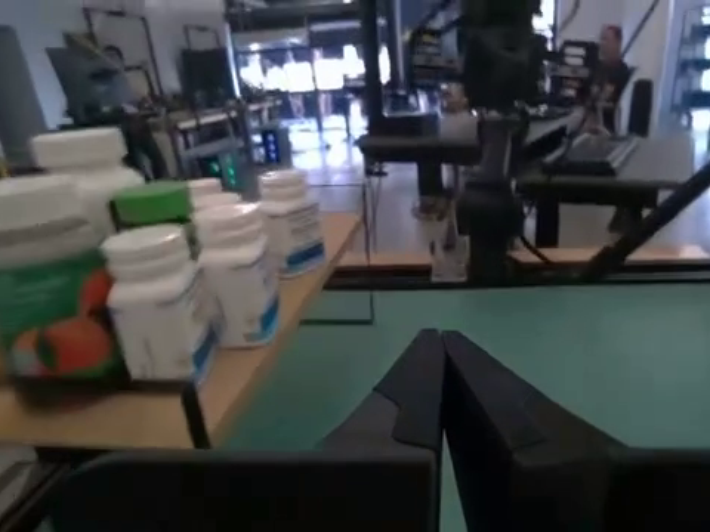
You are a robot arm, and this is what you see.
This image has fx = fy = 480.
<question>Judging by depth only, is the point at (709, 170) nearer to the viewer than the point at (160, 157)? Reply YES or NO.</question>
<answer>YES</answer>
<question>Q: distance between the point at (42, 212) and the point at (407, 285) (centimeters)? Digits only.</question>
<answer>50.5</answer>
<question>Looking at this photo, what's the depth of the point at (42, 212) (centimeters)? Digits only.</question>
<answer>23.9</answer>
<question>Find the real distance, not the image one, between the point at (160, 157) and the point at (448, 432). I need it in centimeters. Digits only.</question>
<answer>463.9</answer>
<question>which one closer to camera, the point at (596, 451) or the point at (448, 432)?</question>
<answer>point at (596, 451)</answer>
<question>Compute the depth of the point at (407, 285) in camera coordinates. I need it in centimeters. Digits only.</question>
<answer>68.8</answer>
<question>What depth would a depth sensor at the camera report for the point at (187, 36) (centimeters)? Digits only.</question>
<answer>429.7</answer>
